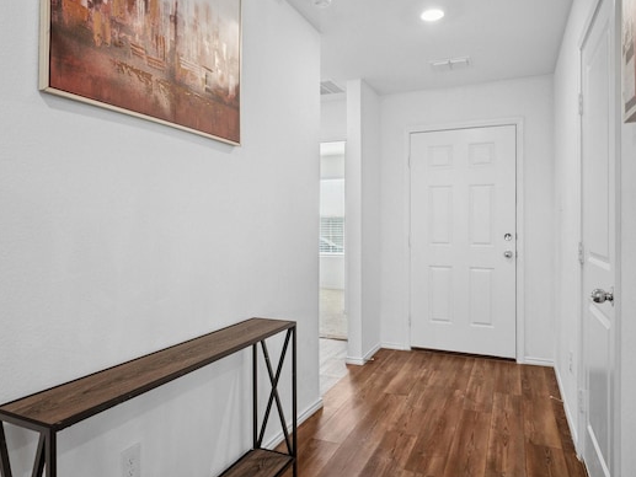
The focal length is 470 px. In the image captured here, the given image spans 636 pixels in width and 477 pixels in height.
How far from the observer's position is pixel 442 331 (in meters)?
4.34

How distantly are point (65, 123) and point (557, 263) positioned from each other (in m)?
3.42

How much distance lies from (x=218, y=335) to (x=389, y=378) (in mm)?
2032

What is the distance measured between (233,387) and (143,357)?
62cm

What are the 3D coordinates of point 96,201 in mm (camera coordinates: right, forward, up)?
(-687, 1441, 117)

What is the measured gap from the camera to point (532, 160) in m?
4.03

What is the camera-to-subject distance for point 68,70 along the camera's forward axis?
4.35ft

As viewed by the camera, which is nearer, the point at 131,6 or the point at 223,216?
the point at 131,6

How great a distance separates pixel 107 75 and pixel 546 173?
361 centimetres

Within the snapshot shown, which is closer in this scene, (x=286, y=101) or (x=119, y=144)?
(x=119, y=144)

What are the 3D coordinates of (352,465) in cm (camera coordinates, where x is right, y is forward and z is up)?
(17, 229, -110)

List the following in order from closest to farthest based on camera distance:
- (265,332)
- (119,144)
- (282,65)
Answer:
1. (119,144)
2. (265,332)
3. (282,65)

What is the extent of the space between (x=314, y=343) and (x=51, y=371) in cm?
180

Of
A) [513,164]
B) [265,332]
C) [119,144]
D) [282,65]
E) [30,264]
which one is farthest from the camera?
[513,164]

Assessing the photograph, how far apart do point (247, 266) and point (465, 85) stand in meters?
2.96

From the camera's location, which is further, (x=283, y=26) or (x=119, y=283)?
(x=283, y=26)

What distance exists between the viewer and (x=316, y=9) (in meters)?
2.73

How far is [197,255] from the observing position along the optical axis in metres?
1.91

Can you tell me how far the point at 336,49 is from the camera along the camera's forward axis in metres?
3.38

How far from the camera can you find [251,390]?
89.7 inches

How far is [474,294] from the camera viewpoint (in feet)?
13.9

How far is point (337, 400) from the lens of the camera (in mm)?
3161

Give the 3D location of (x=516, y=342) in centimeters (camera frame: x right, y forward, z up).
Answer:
(171, 410, -90)
